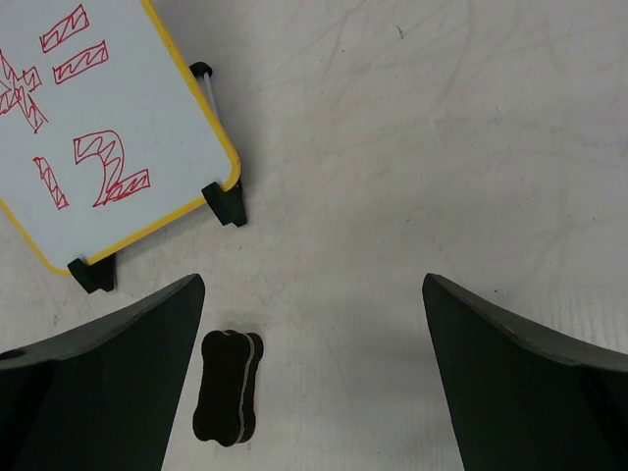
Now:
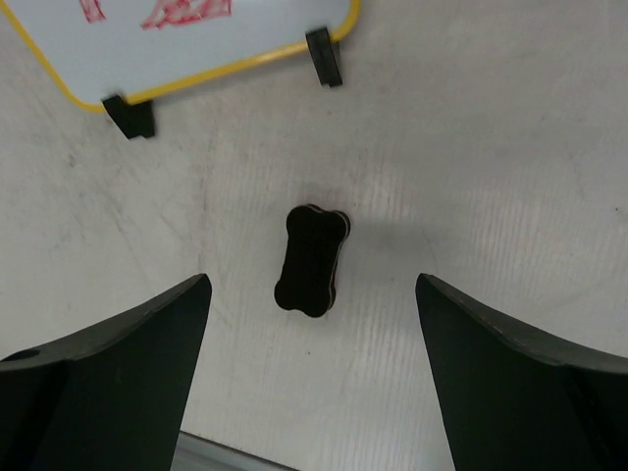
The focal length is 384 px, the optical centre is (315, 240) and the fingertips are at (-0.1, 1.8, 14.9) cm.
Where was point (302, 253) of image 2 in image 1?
[215, 377]
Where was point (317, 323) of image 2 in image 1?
[241, 455]
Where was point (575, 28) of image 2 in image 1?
[415, 147]
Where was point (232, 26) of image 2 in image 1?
[152, 194]
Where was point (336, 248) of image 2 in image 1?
[243, 368]
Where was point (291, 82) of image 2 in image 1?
[212, 229]
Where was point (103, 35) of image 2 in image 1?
[69, 217]
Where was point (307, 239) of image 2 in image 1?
[219, 362]
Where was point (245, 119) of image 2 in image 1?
[180, 263]
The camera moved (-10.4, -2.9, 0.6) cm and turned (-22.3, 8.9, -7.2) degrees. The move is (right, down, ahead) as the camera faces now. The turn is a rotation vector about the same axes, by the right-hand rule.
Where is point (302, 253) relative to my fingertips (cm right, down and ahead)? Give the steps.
Match in image 1: (215, 377)
Lens distortion: small
With the camera's turn undone = (215, 377) rotated by (22.3, -8.9, 7.2) degrees = (148, 208)
Disparity in x = 148 − 302 = -154 px
Pixels from centre = 148 − 315 = -167 px
Depth = (focal length × move right − pixels from centre × move ahead) ÷ disparity = (384 × (-10.4) − (-167) × 0.6) ÷ (-154) = (-3993.6 − (-100.2)) ÷ (-154) = -3893.4 ÷ (-154) = 25.3 cm
Right of the camera = (x − centre x) × depth ÷ focal length = (302 − 315) × 25.3 ÷ 384 = -0.9 cm
Down from the camera = (y − centre y) × depth ÷ focal length = (253 − 240) × 25.3 ÷ 384 = 0.9 cm
Offset = (right, down, depth) − fingertips = (-0.9, 0.9, 25.3) − (-0.1, 1.8, 14.9) = (-0.8, -0.9, 10.4) cm
Would closing now pinch that exact spot? no
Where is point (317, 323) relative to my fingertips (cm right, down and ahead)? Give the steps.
Match in image 1: (241, 455)
Lens distortion: small
With the camera's turn undone = (241, 455) rotated by (22.3, -8.9, 7.2) degrees = (173, 279)
Disparity in x = 173 − 317 = -144 px
Pixels from centre = 173 − 315 = -142 px
Depth = (focal length × move right − pixels from centre × move ahead) ÷ disparity = (384 × (-10.4) − (-142) × 0.6) ÷ (-144) = (-3993.6 − (-85.2)) ÷ (-144) = -3908.4 ÷ (-144) = 27.1 cm
Right of the camera = (x − centre x) × depth ÷ focal length = (317 − 315) × 27.1 ÷ 384 = 0.1 cm
Down from the camera = (y − centre y) × depth ÷ focal length = (323 − 240) × 27.1 ÷ 384 = 5.9 cm
Offset = (right, down, depth) − fingertips = (0.1, 5.9, 27.1) − (-0.1, 1.8, 14.9) = (0.2, 4.1, 12.2) cm
Would closing now pinch that exact spot? no
